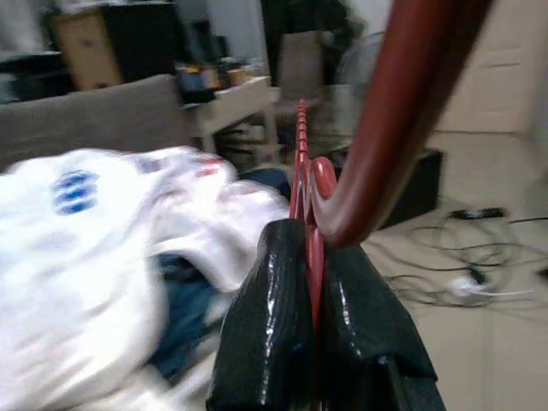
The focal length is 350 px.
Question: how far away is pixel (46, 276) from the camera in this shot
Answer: 26.3 cm

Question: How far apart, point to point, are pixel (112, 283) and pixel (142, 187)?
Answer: 12.9 cm

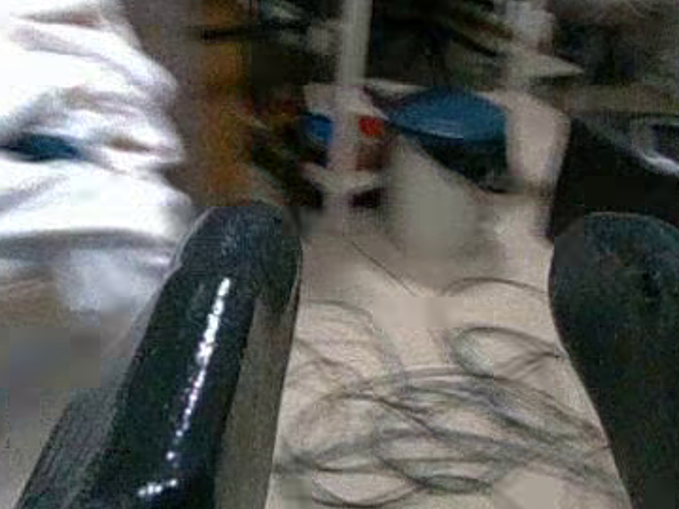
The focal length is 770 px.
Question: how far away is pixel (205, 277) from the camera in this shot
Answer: 7.5 cm

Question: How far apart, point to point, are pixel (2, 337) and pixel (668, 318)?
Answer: 36.8 cm

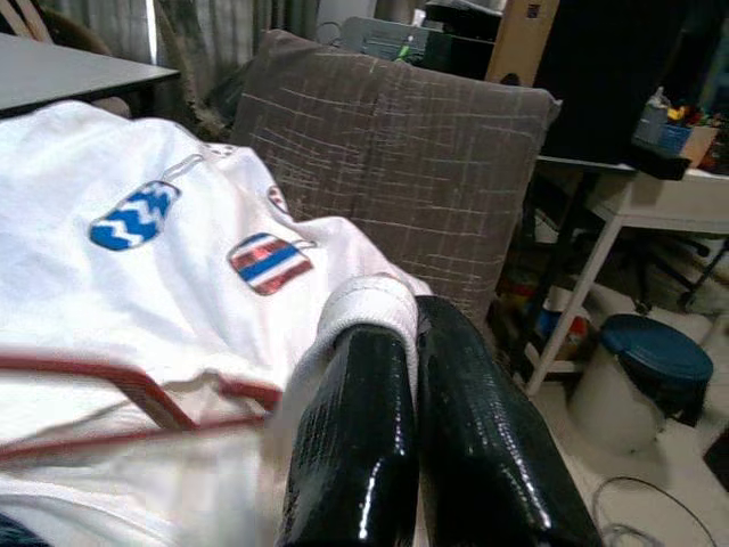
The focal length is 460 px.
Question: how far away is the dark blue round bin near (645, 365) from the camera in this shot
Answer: 104.4 cm

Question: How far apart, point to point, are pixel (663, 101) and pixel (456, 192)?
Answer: 78.0 cm

